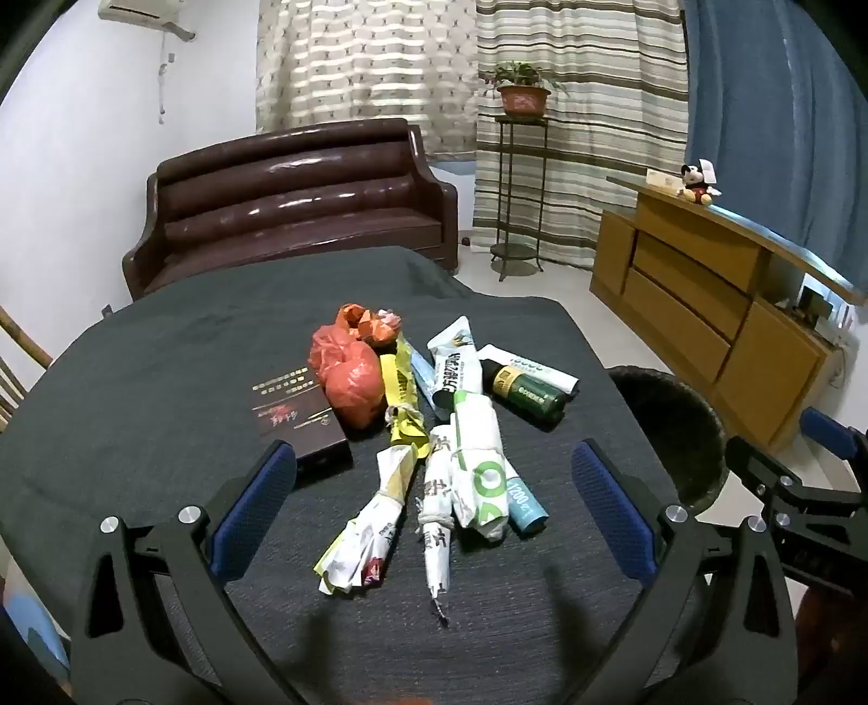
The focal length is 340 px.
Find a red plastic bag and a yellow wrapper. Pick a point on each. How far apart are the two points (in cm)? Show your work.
Red plastic bag: at (345, 363), depth ≈ 19.8 cm
Yellow wrapper: at (408, 424), depth ≈ 18.1 cm
Difference across the image ≈ 5.2 cm
Depth difference = 19.8 - 18.1 = 1.7 cm
Total distance = √(difference across the image² + depth difference²) = √(5.2² + 1.7²) = 5.5 cm
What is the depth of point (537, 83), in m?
1.317
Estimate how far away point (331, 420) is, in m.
0.174
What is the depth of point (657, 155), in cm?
133.9
